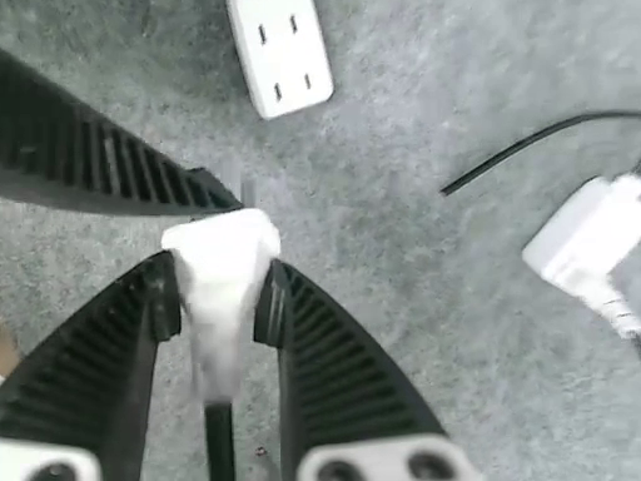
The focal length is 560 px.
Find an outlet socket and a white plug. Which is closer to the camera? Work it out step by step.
Outlet socket: pixel (277, 38), depth ≈ 20.4 cm
White plug: pixel (218, 242), depth ≈ 11.4 cm
Depths: 11.4 < 20.4
Closer: white plug
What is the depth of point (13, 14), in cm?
20.9
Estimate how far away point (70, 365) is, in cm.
8.9
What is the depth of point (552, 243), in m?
0.26
